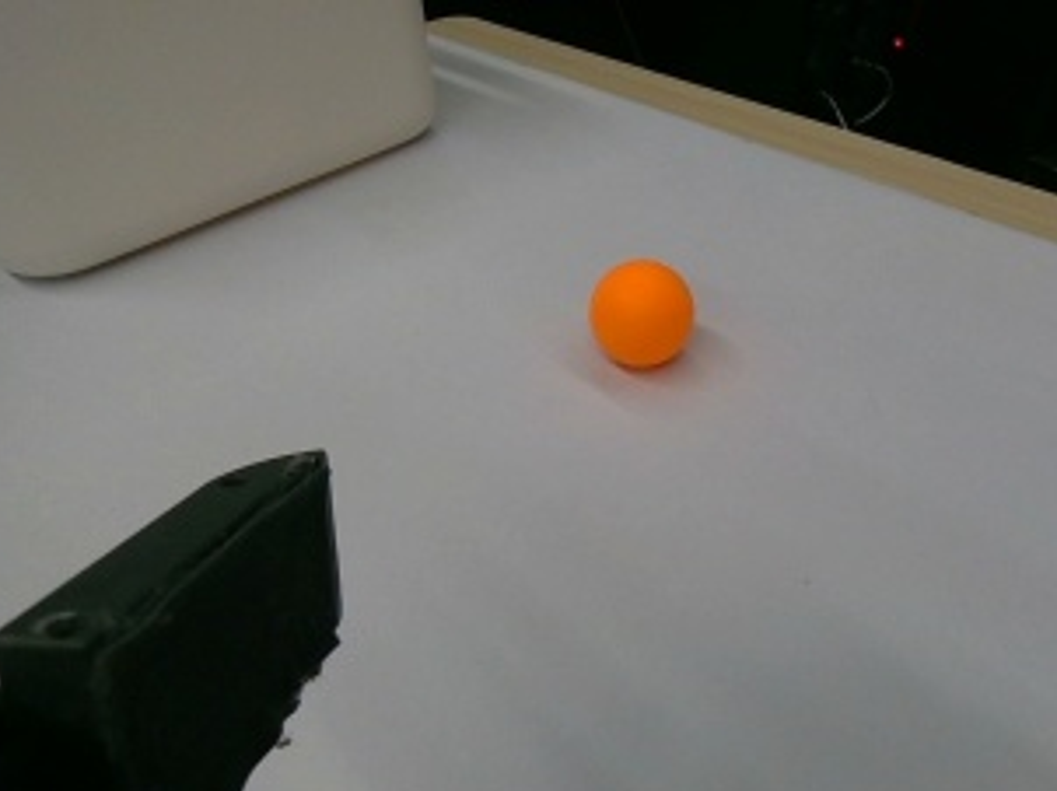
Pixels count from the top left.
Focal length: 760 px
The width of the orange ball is 4 cm.
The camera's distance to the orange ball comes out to 27 cm.
